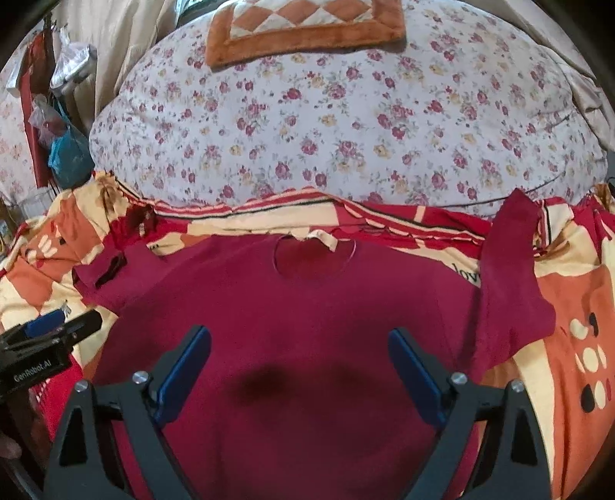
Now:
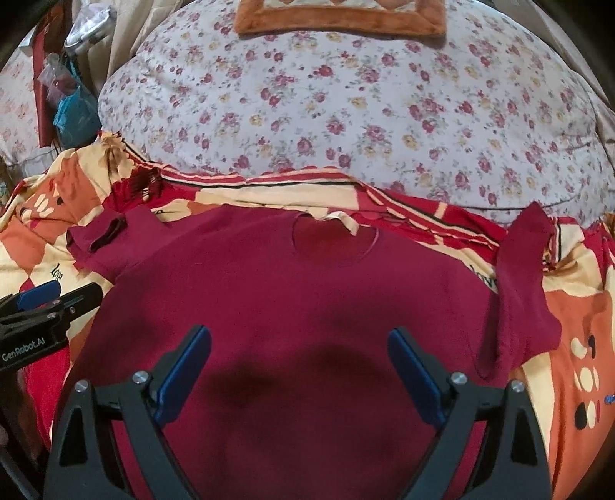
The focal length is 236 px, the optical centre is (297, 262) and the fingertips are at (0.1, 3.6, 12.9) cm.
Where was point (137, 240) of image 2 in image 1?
[137, 274]
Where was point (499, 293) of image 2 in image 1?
[483, 288]
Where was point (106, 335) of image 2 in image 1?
[115, 361]
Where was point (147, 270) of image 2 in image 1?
[148, 301]
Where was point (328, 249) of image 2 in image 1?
[309, 267]
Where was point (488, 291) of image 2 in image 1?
[472, 287]
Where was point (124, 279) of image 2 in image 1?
[128, 311]
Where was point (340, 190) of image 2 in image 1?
[319, 209]
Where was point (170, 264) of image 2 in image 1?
[168, 294]
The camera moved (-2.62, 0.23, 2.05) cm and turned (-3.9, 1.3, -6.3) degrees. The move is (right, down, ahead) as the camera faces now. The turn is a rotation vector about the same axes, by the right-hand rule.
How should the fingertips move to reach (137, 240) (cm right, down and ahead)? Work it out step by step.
Match in image 1: (137, 274)
Lens distortion: too large to triangulate
Depth by eye ~ 23.5 cm
Right of the camera ~ -19.2 cm
Down from the camera ~ -2.7 cm
From the fingertips = (right, down, depth) - fingertips = (-19.2, -2.7, 23.5) - (0.1, 3.6, 12.9) = (-19.3, -6.3, 10.6) cm
If I closed now, would that point be between the fingertips? no
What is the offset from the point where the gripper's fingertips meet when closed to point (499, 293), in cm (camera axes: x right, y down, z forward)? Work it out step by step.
Match in image 1: (483, 288)
Lens distortion: too large to triangulate
Depth by eye ~ 19.1 cm
Right of the camera ~ 22.7 cm
Down from the camera ~ 3.4 cm
From the fingertips = (right, down, depth) - fingertips = (22.7, 3.4, 19.1) - (0.1, 3.6, 12.9) = (22.6, -0.2, 6.2) cm
If I closed now, would that point be between the fingertips? no
